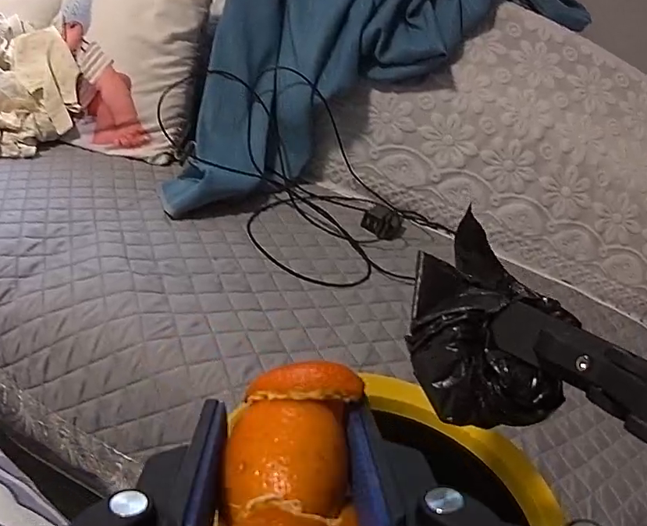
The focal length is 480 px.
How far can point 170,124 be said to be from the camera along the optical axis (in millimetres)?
827

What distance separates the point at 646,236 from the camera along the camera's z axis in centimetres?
78.5

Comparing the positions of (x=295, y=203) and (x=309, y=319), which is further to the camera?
(x=295, y=203)

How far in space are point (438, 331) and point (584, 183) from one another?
0.79 m

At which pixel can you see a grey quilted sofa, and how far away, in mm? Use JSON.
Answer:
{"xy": [127, 295], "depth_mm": 502}

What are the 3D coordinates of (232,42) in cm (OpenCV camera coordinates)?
(-16.1, -41.2, 81.4)

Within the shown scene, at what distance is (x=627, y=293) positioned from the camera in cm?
82.9

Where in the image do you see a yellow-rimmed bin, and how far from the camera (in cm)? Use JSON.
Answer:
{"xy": [541, 490], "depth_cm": 31.4}

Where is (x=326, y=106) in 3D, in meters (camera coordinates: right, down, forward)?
(0.009, -0.280, 0.828)

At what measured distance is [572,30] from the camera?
861 millimetres

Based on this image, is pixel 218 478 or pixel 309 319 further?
pixel 309 319

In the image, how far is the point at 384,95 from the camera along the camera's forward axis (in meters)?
0.84

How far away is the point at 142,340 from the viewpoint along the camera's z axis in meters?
0.46

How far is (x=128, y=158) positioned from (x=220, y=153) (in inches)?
7.11

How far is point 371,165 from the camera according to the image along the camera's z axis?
893mm

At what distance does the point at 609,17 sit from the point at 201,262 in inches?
42.75

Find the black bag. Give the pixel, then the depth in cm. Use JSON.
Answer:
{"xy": [471, 357], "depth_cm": 16.3}

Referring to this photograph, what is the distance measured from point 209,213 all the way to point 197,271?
165 millimetres

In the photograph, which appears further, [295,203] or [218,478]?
[295,203]

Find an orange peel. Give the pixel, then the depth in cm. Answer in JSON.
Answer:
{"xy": [293, 498], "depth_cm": 8.7}

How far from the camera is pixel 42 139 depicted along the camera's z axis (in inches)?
30.20
